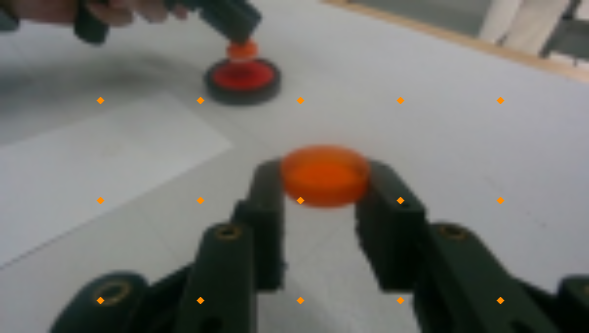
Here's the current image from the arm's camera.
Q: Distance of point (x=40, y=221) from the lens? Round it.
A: 17 centimeters
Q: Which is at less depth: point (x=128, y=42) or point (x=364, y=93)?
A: point (x=364, y=93)
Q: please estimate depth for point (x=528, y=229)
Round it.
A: 17 centimeters
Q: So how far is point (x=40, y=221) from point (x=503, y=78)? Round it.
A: 40 centimeters
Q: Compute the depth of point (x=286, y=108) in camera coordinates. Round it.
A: 25 centimeters
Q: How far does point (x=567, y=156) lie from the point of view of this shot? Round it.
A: 22 centimeters
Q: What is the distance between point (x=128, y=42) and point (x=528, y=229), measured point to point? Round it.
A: 41 centimeters
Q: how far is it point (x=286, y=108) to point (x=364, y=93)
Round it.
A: 8 centimeters
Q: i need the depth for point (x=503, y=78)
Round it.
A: 30 centimeters
